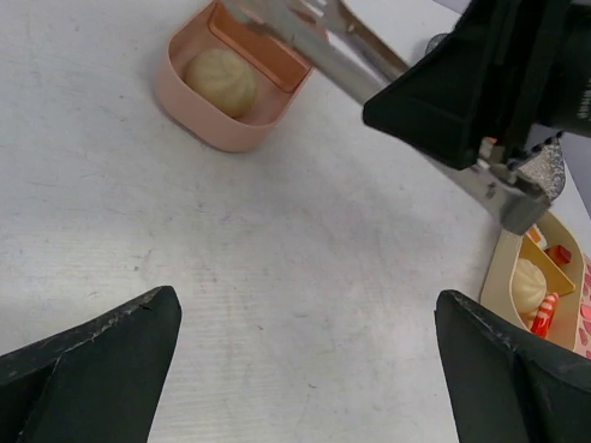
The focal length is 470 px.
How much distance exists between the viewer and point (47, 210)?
0.303 meters

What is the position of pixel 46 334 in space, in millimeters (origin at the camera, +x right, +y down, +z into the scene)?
(-142, 65, 272)

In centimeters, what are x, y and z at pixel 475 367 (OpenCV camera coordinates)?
(4.2, 3.5, 10.7)

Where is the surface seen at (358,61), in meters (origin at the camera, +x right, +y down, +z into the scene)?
(0.039, -0.098, 0.292)

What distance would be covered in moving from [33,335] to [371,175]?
32.4cm

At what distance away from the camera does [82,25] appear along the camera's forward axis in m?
0.378

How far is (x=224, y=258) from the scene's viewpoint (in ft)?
1.147

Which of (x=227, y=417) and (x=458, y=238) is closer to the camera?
(x=227, y=417)

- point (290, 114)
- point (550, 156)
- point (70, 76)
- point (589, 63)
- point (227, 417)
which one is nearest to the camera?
point (589, 63)

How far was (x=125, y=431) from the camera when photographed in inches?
4.44

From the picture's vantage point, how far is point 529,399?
7.9 centimetres

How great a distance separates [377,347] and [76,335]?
12.33 inches

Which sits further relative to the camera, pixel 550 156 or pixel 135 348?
pixel 550 156

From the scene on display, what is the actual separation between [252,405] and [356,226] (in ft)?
0.621

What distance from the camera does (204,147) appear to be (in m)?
0.386

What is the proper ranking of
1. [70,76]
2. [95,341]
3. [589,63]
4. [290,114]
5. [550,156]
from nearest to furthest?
[95,341] → [589,63] → [70,76] → [290,114] → [550,156]

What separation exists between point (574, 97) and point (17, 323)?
1.005 feet

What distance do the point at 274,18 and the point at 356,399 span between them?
276 mm

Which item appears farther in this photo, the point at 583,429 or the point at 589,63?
the point at 589,63

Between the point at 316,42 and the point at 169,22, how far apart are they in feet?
0.619

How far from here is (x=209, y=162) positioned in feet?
1.252

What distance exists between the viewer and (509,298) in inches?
17.02

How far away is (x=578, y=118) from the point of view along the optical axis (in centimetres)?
20.6
